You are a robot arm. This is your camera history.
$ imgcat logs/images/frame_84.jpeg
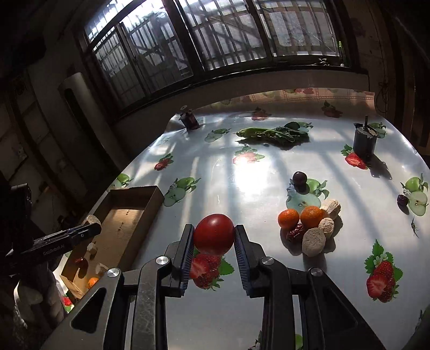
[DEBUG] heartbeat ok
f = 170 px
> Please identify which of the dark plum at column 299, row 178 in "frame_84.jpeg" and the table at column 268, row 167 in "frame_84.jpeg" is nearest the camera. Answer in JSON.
{"result": "dark plum"}
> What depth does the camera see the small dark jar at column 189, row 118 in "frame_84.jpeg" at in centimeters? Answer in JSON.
{"result_cm": 62.7}
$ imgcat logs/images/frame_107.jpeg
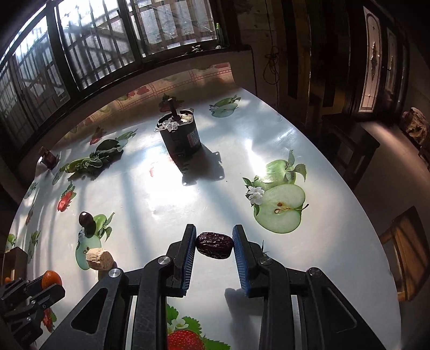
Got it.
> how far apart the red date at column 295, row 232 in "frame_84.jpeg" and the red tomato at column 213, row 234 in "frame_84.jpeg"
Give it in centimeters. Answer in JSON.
{"result_cm": 14.2}
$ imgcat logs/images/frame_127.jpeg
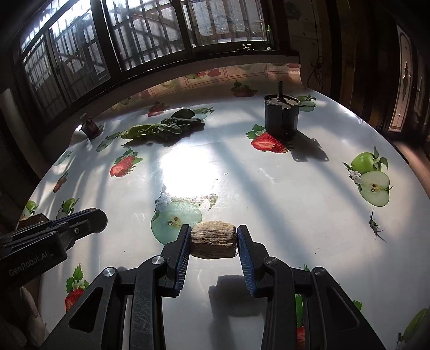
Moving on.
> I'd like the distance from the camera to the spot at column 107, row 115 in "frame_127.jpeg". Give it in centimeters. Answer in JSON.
{"result_cm": 50.2}
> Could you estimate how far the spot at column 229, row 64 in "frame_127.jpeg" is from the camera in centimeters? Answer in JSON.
{"result_cm": 85.8}
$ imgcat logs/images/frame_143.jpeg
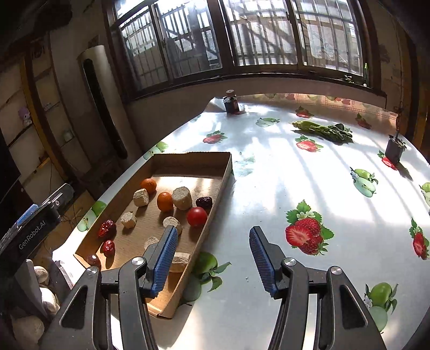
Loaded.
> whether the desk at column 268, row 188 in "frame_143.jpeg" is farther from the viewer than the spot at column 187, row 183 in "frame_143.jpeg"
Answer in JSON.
{"result": false}
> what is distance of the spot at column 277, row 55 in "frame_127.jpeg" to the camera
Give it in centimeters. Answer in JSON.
{"result_cm": 78.4}
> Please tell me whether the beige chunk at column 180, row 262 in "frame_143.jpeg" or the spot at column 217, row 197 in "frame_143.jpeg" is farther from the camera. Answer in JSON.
{"result": "spot at column 217, row 197 in \"frame_143.jpeg\""}
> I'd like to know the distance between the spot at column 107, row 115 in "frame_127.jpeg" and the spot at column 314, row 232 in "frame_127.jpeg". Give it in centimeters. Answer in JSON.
{"result_cm": 70.0}
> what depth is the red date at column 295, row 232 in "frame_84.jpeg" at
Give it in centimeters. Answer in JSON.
{"result_cm": 18.8}
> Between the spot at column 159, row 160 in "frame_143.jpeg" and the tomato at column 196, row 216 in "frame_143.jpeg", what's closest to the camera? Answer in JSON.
{"result": "tomato at column 196, row 216 in \"frame_143.jpeg\""}
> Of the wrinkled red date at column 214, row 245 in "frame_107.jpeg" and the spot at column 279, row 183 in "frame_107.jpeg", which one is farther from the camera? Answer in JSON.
{"result": "spot at column 279, row 183 in \"frame_107.jpeg\""}
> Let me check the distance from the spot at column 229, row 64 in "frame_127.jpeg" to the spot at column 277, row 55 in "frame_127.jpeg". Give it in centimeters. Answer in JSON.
{"result_cm": 34.2}
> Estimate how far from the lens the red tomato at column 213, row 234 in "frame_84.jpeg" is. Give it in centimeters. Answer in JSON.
{"result_cm": 10.1}
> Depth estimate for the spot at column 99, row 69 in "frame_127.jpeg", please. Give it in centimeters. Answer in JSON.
{"result_cm": 86.5}
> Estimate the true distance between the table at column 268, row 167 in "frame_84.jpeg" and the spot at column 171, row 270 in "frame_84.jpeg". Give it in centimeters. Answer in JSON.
{"result_cm": 29.6}
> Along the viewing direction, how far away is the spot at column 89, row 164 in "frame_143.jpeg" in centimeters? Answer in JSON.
{"result_cm": 150.9}
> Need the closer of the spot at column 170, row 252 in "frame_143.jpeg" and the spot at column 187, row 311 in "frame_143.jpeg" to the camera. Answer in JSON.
{"result": "spot at column 170, row 252 in \"frame_143.jpeg\""}
